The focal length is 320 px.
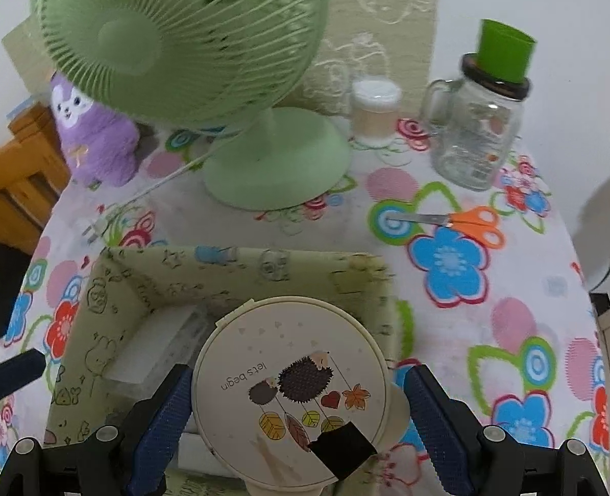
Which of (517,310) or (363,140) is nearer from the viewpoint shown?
(517,310)

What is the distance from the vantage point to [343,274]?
6.69 inches

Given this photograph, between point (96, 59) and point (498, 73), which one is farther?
point (498, 73)

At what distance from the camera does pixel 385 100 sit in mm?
311

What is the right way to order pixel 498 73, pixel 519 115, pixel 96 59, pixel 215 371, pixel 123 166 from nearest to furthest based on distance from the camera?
pixel 215 371
pixel 96 59
pixel 498 73
pixel 519 115
pixel 123 166

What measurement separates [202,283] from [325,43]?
1.052ft

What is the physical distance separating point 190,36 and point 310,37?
6.7 centimetres

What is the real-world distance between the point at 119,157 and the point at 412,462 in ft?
1.517

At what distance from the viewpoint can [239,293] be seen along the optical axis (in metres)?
0.201

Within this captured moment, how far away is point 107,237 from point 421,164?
387 millimetres

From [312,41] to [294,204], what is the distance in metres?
0.183

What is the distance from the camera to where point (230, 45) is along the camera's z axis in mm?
142

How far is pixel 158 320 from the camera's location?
21.4cm

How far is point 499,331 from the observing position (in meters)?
0.232

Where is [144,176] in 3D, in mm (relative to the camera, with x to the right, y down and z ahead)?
(-217, -103, 383)

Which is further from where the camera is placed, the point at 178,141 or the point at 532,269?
the point at 178,141

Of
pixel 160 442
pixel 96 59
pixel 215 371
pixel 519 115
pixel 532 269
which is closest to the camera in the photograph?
pixel 160 442

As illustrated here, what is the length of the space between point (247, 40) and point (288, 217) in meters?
0.194

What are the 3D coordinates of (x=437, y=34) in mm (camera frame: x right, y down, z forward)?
(162, -270, 300)

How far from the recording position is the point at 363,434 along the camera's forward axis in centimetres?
9.6

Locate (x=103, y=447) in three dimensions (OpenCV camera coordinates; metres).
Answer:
(-0.053, 0.050, 0.057)

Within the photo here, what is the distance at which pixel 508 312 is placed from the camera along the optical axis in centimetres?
24.0

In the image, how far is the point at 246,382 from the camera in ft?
0.339
